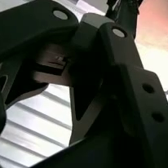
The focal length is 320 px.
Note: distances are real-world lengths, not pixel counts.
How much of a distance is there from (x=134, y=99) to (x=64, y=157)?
2.2cm

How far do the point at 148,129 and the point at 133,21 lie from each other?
0.064 metres

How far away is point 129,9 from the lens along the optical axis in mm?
135

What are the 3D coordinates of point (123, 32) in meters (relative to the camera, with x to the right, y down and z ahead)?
(0.014, -0.018, 0.115)

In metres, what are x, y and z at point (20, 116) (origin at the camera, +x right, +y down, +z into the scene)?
(-0.090, 0.046, 0.509)

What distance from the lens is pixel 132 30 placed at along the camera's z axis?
0.124m

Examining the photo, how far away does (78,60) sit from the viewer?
0.110 metres

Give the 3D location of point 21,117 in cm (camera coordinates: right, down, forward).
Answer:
(-8.9, 4.9, 51.1)

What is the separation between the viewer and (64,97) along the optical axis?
47.6cm

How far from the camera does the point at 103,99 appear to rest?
97 millimetres

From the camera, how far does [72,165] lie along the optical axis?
71 millimetres

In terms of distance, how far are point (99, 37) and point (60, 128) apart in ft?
1.350

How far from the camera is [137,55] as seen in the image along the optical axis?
0.104 meters

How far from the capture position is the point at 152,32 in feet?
0.473

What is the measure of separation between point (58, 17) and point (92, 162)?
5.3 centimetres

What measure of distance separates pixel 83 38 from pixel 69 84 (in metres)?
0.016

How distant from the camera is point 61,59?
0.110m

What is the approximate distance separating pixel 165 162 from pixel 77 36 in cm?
5.7
